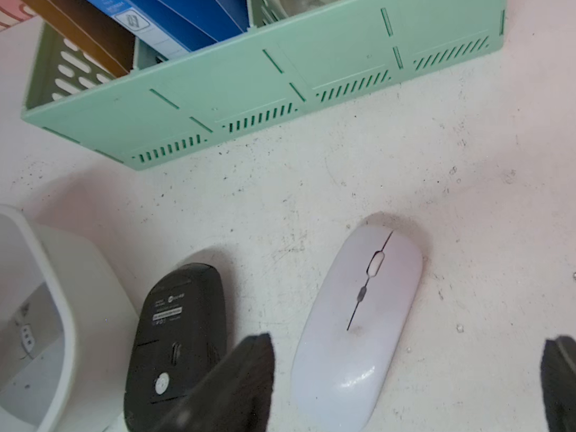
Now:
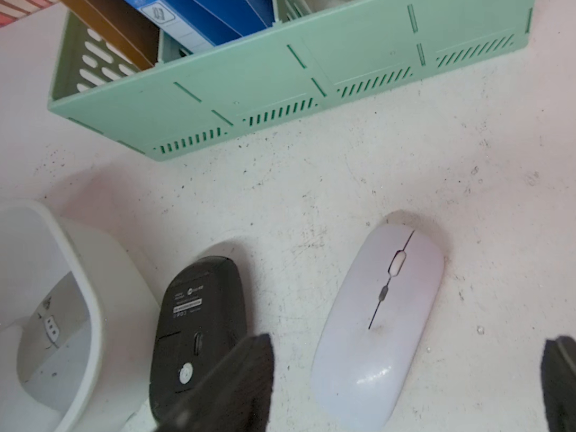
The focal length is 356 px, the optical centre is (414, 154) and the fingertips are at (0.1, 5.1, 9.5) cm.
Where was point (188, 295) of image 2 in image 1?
[168, 303]
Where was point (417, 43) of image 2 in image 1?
[393, 46]
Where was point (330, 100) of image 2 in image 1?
[310, 105]
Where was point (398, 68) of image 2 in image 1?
[375, 72]
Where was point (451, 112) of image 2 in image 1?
[429, 113]
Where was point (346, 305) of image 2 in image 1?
[325, 307]
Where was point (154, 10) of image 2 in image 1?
[128, 17]
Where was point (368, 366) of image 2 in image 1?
[347, 368]
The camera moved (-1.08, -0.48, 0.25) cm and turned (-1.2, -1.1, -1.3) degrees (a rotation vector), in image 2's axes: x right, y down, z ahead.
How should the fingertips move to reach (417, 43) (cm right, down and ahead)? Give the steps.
Same point in image 1: (393, 46)
Lens distortion: small
With the camera's turn undone = (393, 46) rotated by (1.2, 1.1, 1.3) degrees = (402, 38)
Shift in x = 402 - 417 = -15 px
Pixels from centre = 402 - 414 = -12 px
Depth = (focal length * move right - pixels from centre * move ahead) / shift = (356 * (-1.08) - (-12) * 0.25) / (-15) = (-384.48 - (-3)) / (-15) = -381.48 / (-15) = 25.4 cm
Right of the camera: about 0.3 cm
Down from the camera: about -7.4 cm
From the fingertips = (right, down, depth) - fingertips = (0.3, -7.4, 25.4) - (0.1, 5.1, 9.5) = (0.2, -12.5, 15.9) cm
Between the fingers? no
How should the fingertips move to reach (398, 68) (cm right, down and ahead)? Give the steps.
Same point in image 1: (375, 72)
Lens distortion: small
With the camera's turn undone = (375, 72) rotated by (1.2, 1.1, 1.3) degrees = (384, 63)
Shift in x = 384 - 398 = -14 px
Pixels from centre = 384 - 414 = -30 px
Depth = (focal length * move right - pixels from centre * move ahead) / shift = (356 * (-1.08) - (-30) * 0.25) / (-14) = (-384.48 - (-7.5)) / (-14) = -376.98 / (-14) = 26.9 cm
Right of the camera: about -1.2 cm
Down from the camera: about -6.1 cm
From the fingertips = (right, down, depth) - fingertips = (-1.2, -6.1, 26.9) - (0.1, 5.1, 9.5) = (-1.3, -11.2, 17.4) cm
Between the fingers? no
